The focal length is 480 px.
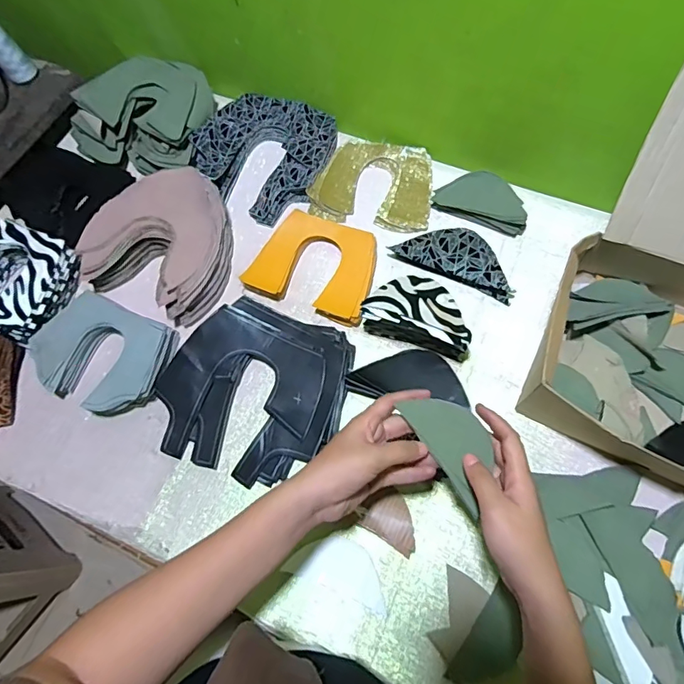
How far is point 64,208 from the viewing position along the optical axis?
67.1 cm

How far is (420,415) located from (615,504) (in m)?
0.236

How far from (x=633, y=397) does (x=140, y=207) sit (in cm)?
63.7

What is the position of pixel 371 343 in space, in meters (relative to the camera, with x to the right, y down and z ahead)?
(0.037, 0.000, 0.583)

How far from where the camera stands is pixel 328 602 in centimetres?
49.7

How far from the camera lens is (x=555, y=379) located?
1.760ft

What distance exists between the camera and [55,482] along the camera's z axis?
0.565 m

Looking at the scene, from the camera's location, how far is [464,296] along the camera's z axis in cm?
61.0

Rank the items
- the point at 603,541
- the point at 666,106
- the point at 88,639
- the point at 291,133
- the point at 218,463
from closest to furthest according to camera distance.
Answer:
1. the point at 88,639
2. the point at 666,106
3. the point at 603,541
4. the point at 218,463
5. the point at 291,133

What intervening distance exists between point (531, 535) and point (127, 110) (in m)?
0.723

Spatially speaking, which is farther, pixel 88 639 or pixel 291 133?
pixel 291 133

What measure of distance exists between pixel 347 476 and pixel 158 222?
16.55 inches

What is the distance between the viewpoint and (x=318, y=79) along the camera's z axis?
64.2 centimetres

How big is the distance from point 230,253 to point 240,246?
0.030 meters

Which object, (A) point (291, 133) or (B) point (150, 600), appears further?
(A) point (291, 133)

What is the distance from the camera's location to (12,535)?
112.6cm

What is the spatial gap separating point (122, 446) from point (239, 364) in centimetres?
16.2

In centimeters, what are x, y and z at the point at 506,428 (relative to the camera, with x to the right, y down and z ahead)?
(14.0, 7.1, 40.3)

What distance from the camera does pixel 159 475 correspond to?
0.555 m

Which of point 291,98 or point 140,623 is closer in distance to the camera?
point 140,623

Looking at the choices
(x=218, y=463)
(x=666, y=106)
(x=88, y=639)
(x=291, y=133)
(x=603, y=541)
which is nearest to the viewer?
(x=88, y=639)

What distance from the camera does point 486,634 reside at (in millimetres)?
469

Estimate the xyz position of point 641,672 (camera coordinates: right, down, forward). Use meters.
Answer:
(0.261, 0.284, 0.427)
